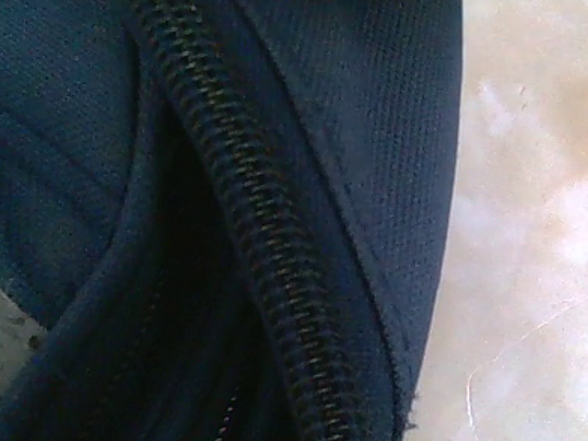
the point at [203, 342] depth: 9 cm
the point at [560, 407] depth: 12 cm
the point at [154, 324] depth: 9 cm
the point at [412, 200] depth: 8 cm
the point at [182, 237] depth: 9 cm
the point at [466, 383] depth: 13 cm
